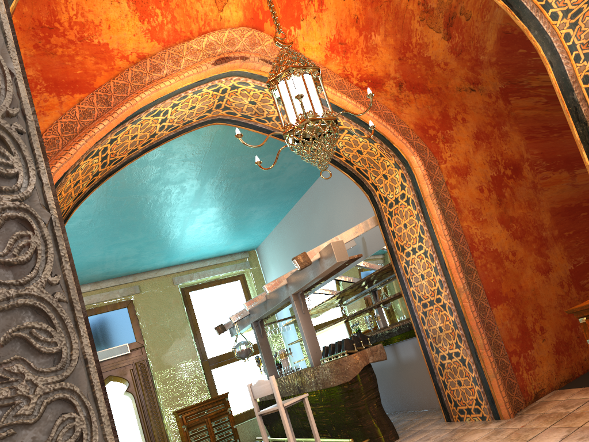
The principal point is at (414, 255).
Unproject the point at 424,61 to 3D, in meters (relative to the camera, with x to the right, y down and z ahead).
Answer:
(0.11, -2.51, 6.32)

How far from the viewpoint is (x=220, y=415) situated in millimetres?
10539

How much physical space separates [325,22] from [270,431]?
24.5 feet

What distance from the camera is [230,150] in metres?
6.78

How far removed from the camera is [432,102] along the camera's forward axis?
20.5ft

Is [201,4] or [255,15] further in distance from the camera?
[255,15]

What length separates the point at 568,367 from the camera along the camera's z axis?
6.17 m

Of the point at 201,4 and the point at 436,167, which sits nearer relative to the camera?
the point at 201,4

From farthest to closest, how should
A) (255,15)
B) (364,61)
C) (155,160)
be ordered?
(155,160) > (364,61) > (255,15)

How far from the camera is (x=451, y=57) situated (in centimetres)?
660

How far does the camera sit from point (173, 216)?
27.5ft

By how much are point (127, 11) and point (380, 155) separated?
9.45 ft

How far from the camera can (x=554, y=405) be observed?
527 cm

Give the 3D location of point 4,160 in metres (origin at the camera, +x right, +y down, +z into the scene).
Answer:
(-0.73, -0.17, 0.87)

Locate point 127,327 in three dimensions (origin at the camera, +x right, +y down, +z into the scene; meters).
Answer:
(-6.20, 1.57, 10.72)

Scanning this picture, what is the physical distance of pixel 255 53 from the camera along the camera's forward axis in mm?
4964

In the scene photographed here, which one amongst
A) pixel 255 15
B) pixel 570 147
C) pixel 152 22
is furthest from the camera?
pixel 570 147

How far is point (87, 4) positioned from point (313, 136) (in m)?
2.18

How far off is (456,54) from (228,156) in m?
3.46

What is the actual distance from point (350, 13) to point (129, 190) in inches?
156

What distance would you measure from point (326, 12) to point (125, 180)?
11.6ft

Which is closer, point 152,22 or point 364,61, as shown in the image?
point 152,22

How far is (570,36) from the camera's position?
390 cm
